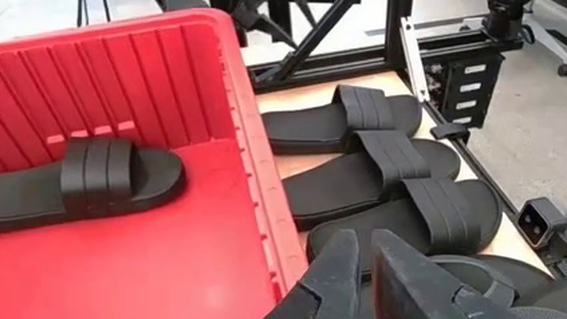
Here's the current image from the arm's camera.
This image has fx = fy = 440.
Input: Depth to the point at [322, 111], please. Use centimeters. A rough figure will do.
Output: About 71 centimeters.
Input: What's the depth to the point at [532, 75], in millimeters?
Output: Somewhere near 2379 millimeters.
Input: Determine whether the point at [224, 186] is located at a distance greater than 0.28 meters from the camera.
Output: Yes.
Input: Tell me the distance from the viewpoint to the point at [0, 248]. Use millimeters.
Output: Maybe 572 millimeters.
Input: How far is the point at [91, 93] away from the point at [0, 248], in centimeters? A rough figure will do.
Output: Looks like 23 centimeters.
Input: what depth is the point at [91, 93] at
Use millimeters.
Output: Depth: 604 millimeters.
